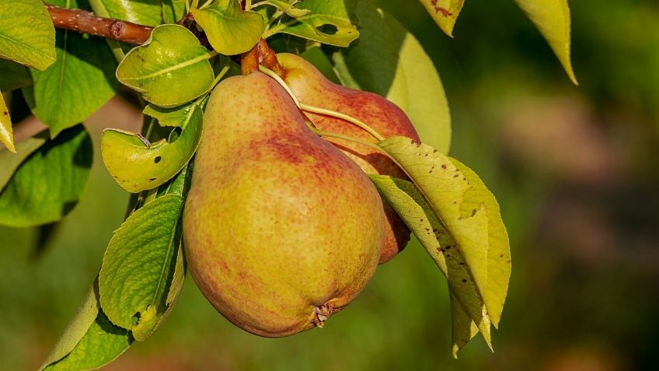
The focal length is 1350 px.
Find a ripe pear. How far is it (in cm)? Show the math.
Location: (277, 214)
Edge pixels: (237, 76), (307, 328)
Span in pixels = √((307 − 237)² + (328 − 76)²) = 262 px
Real span ≈ 9.7 cm
Distance = focal length × real span / span in pixels = 1350 × 9.7 / 262 = 50.0 cm
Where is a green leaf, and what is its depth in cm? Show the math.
Location: (439, 246)
Edge pixels: (397, 137), (490, 345)
Span in pixels = √((490 − 397)² + (345 − 137)²) = 228 px
Real span ≈ 9.0 cm
Distance = focal length × real span / span in pixels = 1350 × 9.0 / 228 = 53.3 cm
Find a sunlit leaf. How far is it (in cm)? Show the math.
Location: (146, 263)
Edge pixels: (126, 327), (186, 168)
Span in pixels = √((186 − 126)² + (327 − 168)²) = 170 px
Real span ≈ 6.7 cm
Distance = focal length × real span / span in pixels = 1350 × 6.7 / 170 = 53.2 cm
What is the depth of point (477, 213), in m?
0.506
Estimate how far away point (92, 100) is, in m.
0.623
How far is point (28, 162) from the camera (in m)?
0.696
